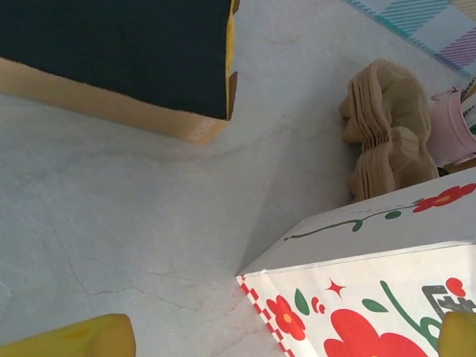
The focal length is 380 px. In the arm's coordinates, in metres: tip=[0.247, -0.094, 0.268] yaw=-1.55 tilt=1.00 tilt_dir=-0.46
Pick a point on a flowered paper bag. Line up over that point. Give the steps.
Flowered paper bag: pixel (355, 292)
Where the gripper would land: (89, 342)
Error right in the image ≈ 0.129 m
Error up in the image ≈ 0.029 m
Image right, in the arm's axes = (cos(yaw), sin(yaw)) = (cos(-1.55), sin(-1.55)) = (0.021, -1.000)
Image up, in the arm's axes = (-sin(yaw), cos(yaw)) = (1.000, 0.021)
Move = error right · image right + error up · image up = 0.129 · (0.021, -1.000) + 0.029 · (1.000, 0.021) = (0.032, -0.128) m
Goal = tip + move = (0.247, -0.094) + (0.032, -0.128) = (0.279, -0.222) m
Distance to move = √(0.032² + (-0.128)²) = 0.132 m
Lined up already (within 0.02 m)? 0.132 ≥ 0.02, so no
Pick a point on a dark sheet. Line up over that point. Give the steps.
Dark sheet: pixel (130, 26)
Where the gripper would land: (89, 342)
Error right in the image ≈ -0.020 m, after correcting for the viewing angle (in raw pixels, the point is right of the landing spot)
Error up in the image ≈ 0.258 m
Image right, in the arm's axes = (cos(yaw), sin(yaw)) = (cos(-1.55), sin(-1.55)) = (0.021, -1.000)
Image up, in the arm's axes = (-sin(yaw), cos(yaw)) = (1.000, 0.021)
Move = error right · image right + error up · image up = -0.020 · (0.021, -1.000) + 0.258 · (1.000, 0.021) = (0.258, 0.025) m
Goal = tip + move = (0.247, -0.094) + (0.258, 0.025) = (0.505, -0.069) m
Distance to move = √(0.258² + 0.025²) = 0.259 m
Lined up already (within 0.02 m)? 0.259 ≥ 0.02, so no
